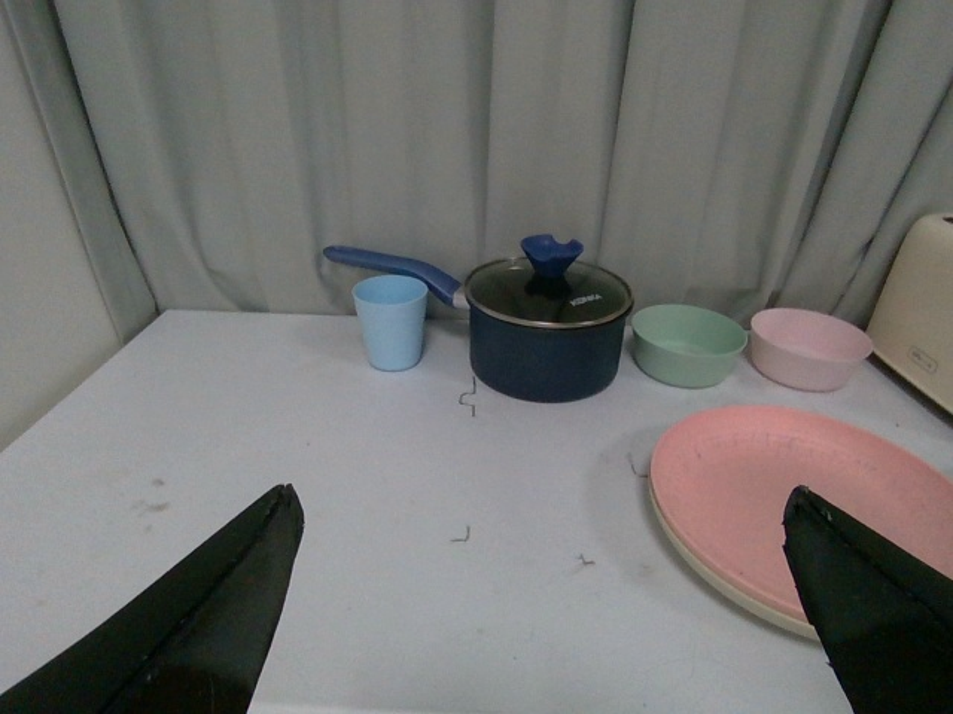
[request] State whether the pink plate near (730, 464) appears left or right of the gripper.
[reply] right
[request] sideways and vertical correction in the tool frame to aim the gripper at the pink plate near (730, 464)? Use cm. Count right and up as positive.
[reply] [20.5, -25.2]
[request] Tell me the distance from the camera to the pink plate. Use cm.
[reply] 49.7
